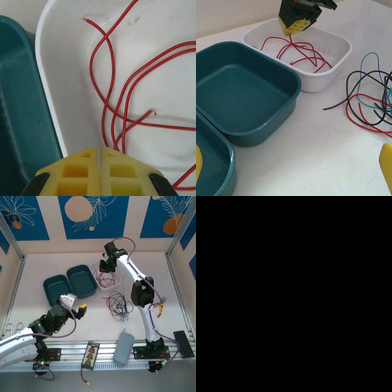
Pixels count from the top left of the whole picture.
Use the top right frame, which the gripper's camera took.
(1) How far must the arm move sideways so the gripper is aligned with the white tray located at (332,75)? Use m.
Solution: right: 0.088
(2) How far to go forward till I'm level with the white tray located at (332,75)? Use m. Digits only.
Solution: 0.267
